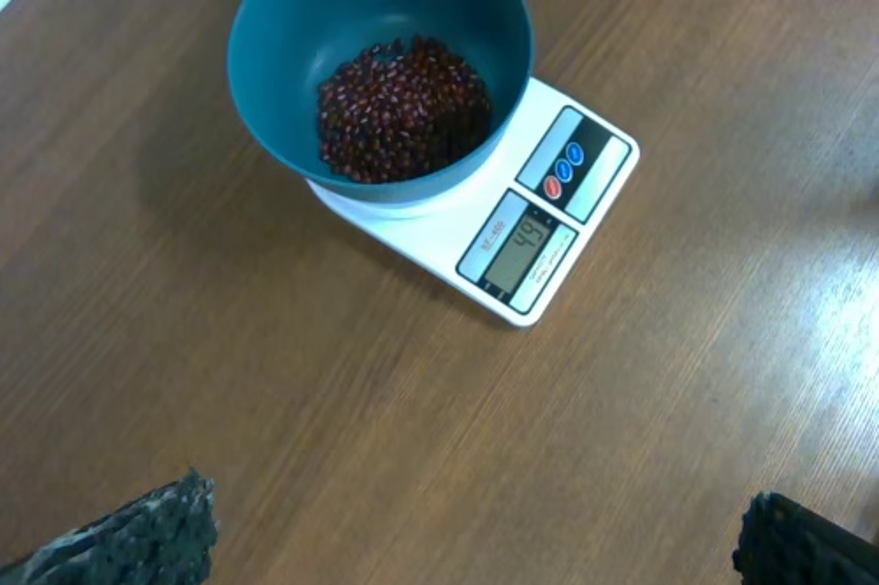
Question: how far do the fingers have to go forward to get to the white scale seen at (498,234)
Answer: Along the tool axis, the white scale seen at (498,234) sits beyond the tool tip by 11.4 inches.

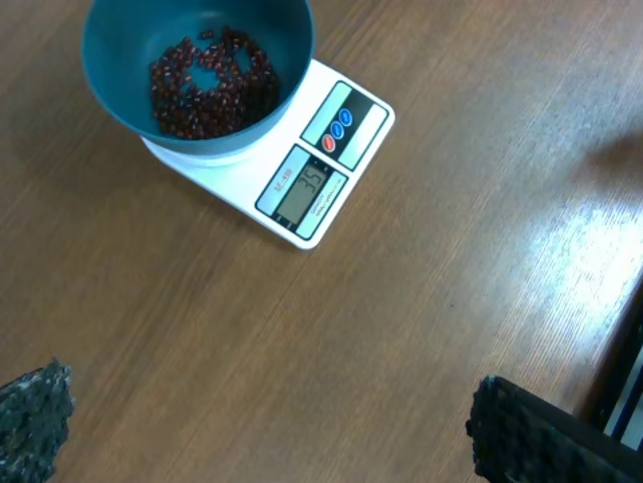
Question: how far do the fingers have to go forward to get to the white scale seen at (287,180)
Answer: Along the tool axis, the white scale seen at (287,180) sits beyond the tool tip by 11.4 inches.

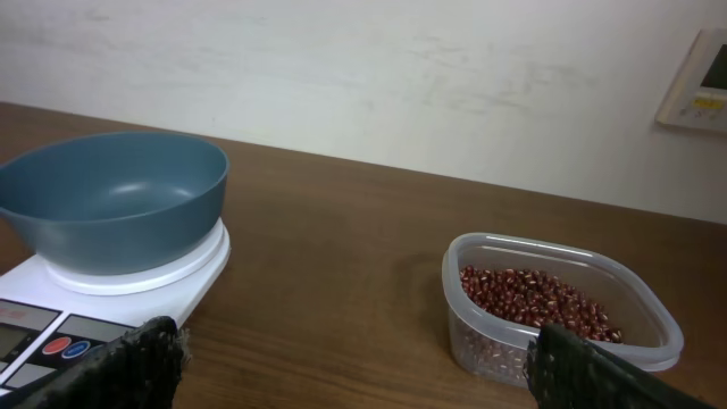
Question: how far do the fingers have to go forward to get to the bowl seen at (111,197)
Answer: Along the tool axis, the bowl seen at (111,197) sits beyond the tool tip by 10.3 inches.

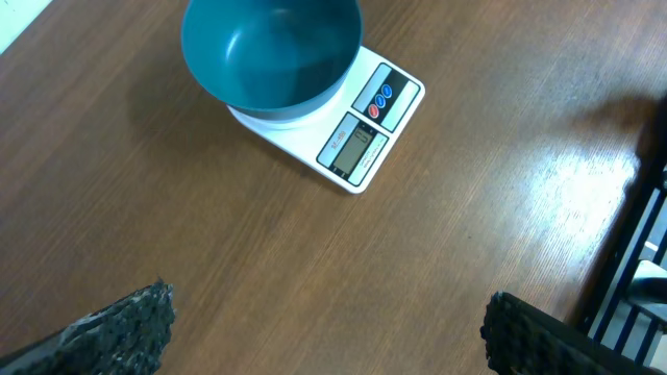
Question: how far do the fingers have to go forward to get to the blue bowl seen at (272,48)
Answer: Along the tool axis, the blue bowl seen at (272,48) sits beyond the tool tip by 13.3 inches.

